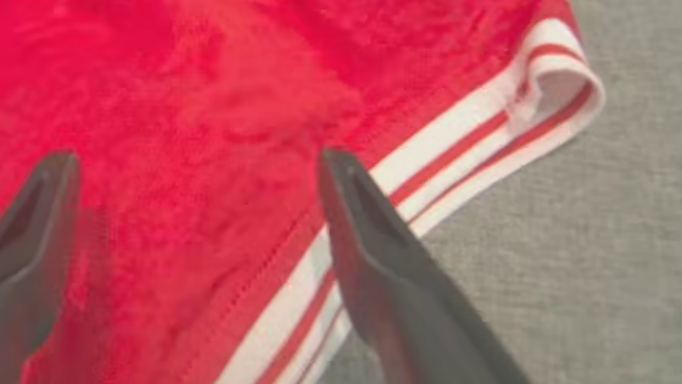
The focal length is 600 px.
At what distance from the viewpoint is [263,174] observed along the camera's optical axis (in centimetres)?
13.6

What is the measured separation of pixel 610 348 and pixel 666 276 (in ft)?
0.074

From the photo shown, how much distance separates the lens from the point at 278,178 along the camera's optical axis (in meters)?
0.137

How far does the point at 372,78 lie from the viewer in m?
0.153

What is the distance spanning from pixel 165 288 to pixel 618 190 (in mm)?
111

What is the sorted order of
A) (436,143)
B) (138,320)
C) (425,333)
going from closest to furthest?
(425,333)
(138,320)
(436,143)

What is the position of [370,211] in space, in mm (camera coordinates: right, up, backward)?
(4, -3, -94)

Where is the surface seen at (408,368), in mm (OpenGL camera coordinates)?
(7, -20, -76)

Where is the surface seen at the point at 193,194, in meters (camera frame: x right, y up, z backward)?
(-0.033, -0.001, -0.131)

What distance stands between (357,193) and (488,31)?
3.11 inches

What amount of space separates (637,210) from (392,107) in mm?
63

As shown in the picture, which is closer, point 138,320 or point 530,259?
point 138,320

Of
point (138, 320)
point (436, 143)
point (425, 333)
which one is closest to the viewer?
point (425, 333)

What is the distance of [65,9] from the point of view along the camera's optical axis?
0.149 meters

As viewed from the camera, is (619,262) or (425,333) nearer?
(425,333)

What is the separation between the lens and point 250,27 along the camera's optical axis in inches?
6.03

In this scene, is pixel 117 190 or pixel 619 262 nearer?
pixel 117 190

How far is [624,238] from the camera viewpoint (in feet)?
0.514

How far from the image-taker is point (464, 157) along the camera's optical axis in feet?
0.501

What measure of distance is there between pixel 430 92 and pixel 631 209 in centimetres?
5.5

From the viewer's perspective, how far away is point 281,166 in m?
0.138

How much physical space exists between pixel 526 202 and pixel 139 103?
0.322 ft

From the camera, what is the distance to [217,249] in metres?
0.127
